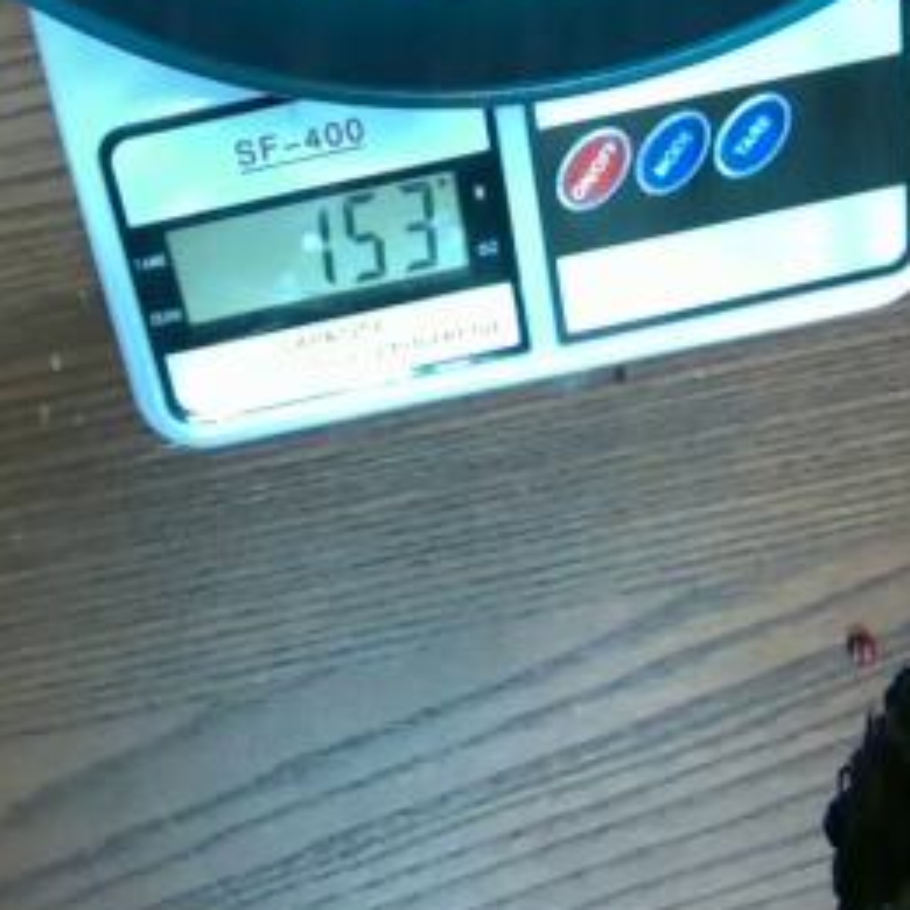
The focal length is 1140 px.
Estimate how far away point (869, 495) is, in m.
0.24
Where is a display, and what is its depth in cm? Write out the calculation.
Position in the image: (372, 236)
Edge pixels: (177, 275), (459, 219)
Apparent size = √((459 − 177)² + (275 − 219)²) = 288 px
Real size ≈ 5.2 cm
Depth = focal length × real size ÷ apparent size = 1140 × 5.2 ÷ 288 = 20.6 cm
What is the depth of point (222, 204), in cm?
20.1
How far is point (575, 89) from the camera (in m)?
0.12
